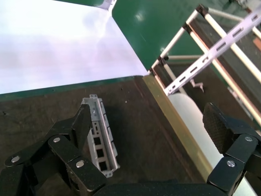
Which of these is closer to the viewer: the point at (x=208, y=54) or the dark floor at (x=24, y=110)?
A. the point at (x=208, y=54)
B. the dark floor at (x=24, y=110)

B. the dark floor at (x=24, y=110)

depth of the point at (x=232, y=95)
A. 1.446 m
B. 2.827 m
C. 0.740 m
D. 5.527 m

A. 1.446 m

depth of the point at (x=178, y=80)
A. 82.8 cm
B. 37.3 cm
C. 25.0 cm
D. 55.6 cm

D. 55.6 cm

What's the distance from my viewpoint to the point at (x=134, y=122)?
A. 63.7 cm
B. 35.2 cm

B. 35.2 cm

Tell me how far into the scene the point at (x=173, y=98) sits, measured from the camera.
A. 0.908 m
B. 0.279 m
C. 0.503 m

C. 0.503 m

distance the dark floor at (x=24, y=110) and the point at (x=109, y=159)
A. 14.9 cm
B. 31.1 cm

A. 14.9 cm

